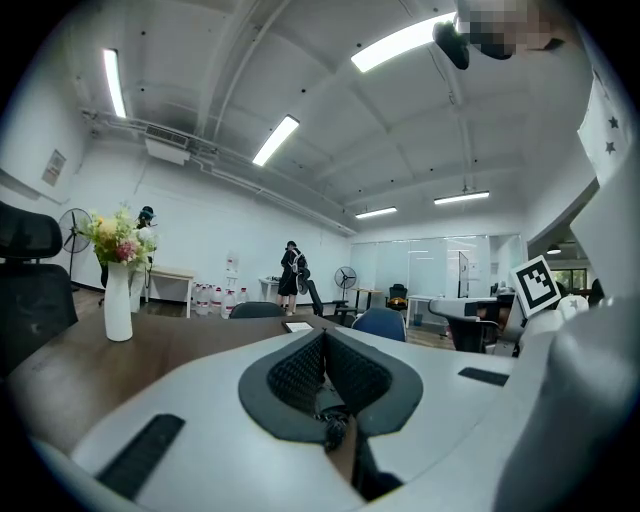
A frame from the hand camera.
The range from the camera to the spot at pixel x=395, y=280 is 4.30 metres.
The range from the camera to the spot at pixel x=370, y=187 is 4.21 metres.
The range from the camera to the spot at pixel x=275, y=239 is 3.81 metres.
